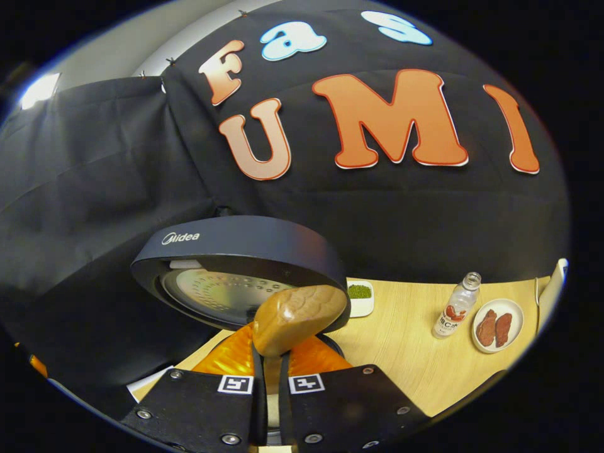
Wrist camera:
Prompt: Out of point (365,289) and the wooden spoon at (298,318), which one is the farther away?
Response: Point (365,289)

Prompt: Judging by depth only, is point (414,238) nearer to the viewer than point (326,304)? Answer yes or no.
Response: No

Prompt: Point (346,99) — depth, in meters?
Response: 0.436 meters

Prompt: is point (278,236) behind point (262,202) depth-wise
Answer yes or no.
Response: No

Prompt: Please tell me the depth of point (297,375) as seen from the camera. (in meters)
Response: 0.071 meters

